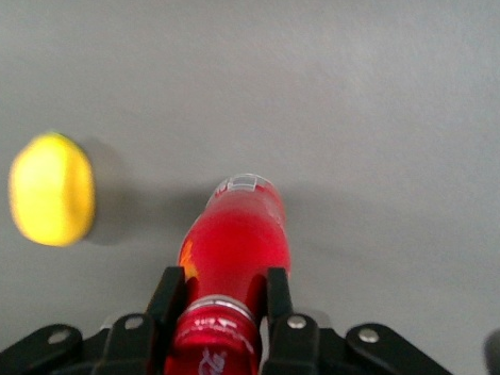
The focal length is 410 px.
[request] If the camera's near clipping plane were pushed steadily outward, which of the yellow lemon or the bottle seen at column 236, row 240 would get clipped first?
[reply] the bottle
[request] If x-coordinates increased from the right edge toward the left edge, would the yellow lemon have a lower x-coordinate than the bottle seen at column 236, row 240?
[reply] no
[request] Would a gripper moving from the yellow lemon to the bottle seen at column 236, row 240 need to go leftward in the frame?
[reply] no
